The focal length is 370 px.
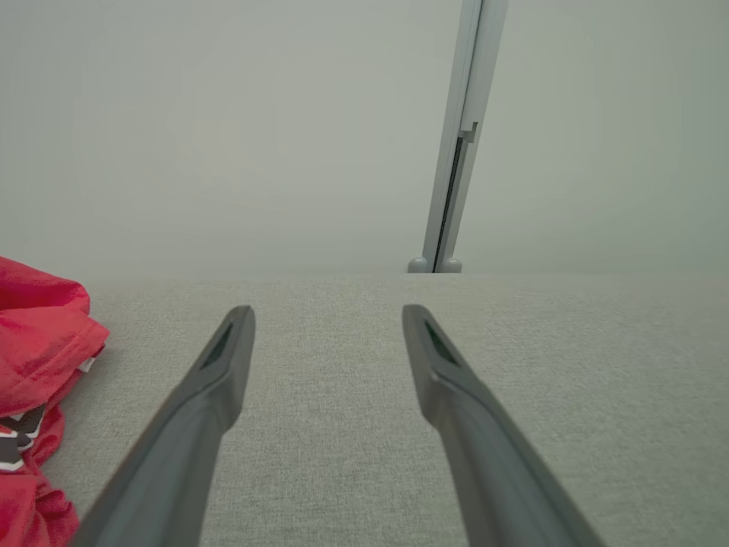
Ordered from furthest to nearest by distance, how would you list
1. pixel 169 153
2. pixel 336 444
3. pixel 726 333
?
1. pixel 169 153
2. pixel 726 333
3. pixel 336 444

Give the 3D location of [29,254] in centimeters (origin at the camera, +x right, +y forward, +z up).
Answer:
(-66.4, 68.1, 3.9)

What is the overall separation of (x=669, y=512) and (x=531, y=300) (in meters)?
0.228

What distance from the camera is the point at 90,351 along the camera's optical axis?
23.8cm

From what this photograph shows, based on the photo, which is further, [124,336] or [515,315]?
[515,315]

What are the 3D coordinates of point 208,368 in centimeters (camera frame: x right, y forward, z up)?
(-3.4, 7.9, -2.1)

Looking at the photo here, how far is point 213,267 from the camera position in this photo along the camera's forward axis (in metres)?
0.745

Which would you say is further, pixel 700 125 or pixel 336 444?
pixel 700 125

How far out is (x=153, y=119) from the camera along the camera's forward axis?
0.610 metres

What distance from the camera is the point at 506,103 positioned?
0.673m

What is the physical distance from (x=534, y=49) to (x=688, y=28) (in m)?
0.266

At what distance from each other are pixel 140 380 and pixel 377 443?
0.178 meters

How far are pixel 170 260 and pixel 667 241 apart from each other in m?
1.058

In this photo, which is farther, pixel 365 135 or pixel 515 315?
pixel 365 135

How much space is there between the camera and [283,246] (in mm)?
748

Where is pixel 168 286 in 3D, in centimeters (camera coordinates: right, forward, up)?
(-21.9, 40.1, -1.4)

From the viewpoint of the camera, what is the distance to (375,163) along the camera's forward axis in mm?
695

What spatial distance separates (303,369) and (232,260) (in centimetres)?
53.1

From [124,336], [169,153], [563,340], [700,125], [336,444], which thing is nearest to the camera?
[336,444]

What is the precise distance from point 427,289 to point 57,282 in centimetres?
34.2

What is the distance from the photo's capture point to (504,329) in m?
0.342

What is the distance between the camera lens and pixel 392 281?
0.436 m

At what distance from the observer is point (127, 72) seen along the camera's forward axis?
0.573 m
